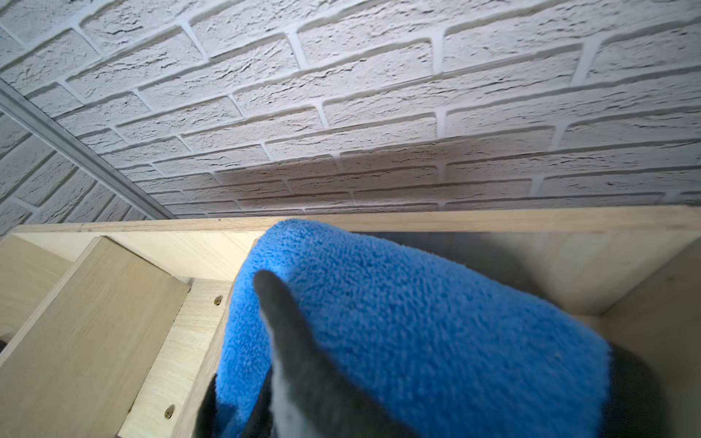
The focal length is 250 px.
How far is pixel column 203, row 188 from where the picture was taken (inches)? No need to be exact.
Maybe 25 in.

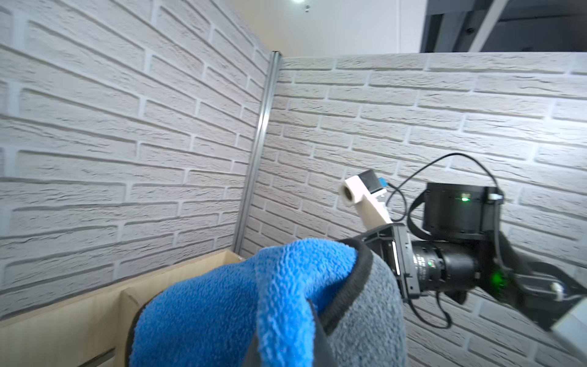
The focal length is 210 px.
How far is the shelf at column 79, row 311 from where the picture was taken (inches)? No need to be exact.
Maybe 10 in.

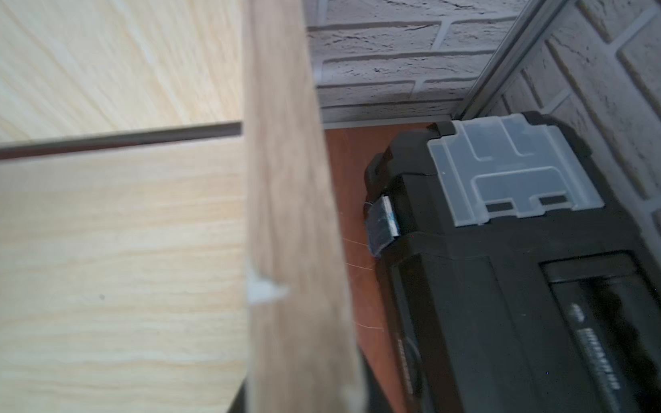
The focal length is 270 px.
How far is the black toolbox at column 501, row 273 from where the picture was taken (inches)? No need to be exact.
Maybe 9 in.

